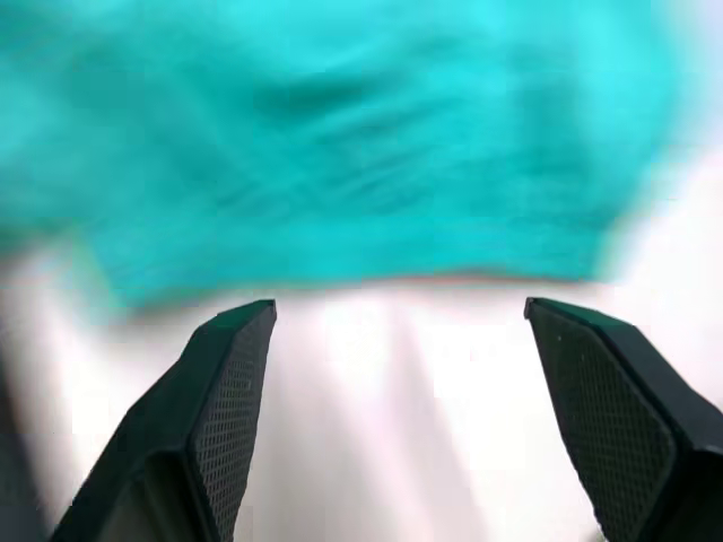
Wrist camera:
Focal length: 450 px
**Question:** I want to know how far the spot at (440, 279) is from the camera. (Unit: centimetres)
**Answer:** Maybe 18.0 cm.

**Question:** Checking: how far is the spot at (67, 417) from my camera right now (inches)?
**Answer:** That's 4.7 in.

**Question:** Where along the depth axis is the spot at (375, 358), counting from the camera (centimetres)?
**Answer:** I'd say 16.6 cm.

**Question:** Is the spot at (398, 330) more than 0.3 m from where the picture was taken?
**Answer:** nope

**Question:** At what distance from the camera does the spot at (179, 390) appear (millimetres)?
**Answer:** Roughly 63 mm.

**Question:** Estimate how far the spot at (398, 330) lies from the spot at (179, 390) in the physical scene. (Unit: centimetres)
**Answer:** I'd say 11.6 cm.

